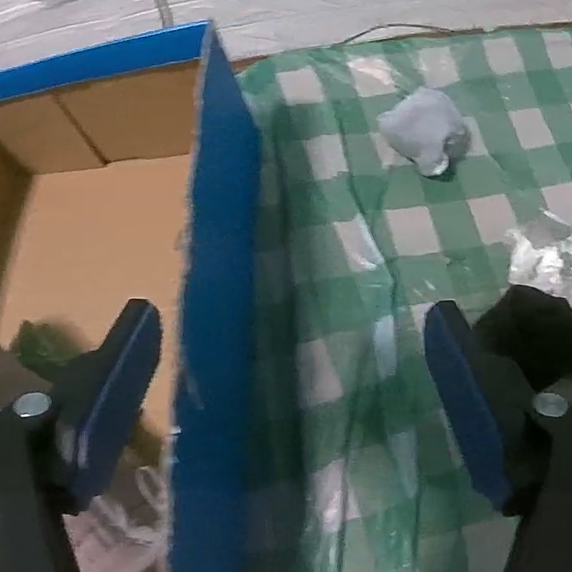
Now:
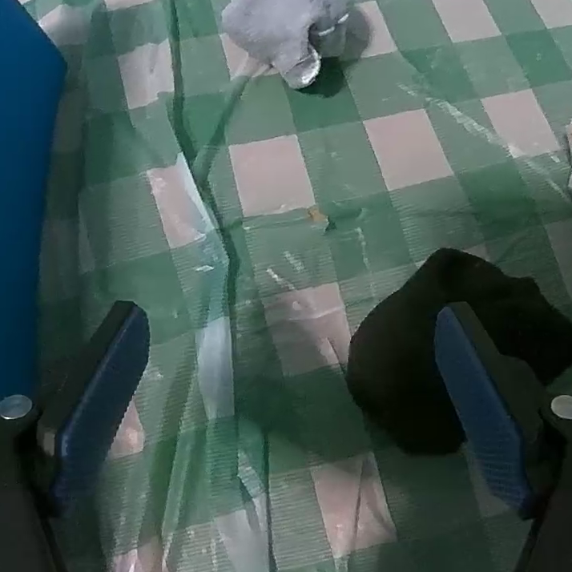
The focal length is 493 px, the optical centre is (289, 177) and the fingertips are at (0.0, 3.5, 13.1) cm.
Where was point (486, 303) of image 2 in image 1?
[536, 318]
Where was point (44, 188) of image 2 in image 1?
[252, 229]
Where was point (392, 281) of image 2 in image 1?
[488, 300]
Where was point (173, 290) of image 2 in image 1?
[356, 298]
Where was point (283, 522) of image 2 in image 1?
[426, 444]
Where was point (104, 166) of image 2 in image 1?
[305, 216]
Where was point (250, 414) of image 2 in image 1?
[406, 375]
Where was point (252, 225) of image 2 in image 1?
[403, 261]
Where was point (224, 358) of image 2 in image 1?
[390, 340]
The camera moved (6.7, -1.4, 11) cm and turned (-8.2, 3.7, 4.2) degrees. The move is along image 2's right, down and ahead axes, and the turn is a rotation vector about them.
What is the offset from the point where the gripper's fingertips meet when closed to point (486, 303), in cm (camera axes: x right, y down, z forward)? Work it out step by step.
In image 1: (536, 318)
Lens distortion: too large to triangulate
Estimated depth ≈ 13.5 cm
Right of the camera ≈ 5.9 cm
Down from the camera ≈ 3.7 cm
Offset = (right, down, depth) - fingertips = (5.9, 3.7, 13.5) - (0.0, 3.5, 13.1) = (5.9, 0.2, 0.4) cm
Would the fingertips close on that exact spot? no
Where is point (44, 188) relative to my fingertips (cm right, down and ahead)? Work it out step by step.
In image 1: (252, 229)
Lens distortion: too large to triangulate
Estimated depth ≈ 19.5 cm
Right of the camera ≈ -10.6 cm
Down from the camera ≈ 0.5 cm
Offset = (right, down, depth) - fingertips = (-10.6, 0.5, 19.5) - (0.0, 3.5, 13.1) = (-10.6, -3.0, 6.4) cm
Would the fingertips close on that exact spot? no
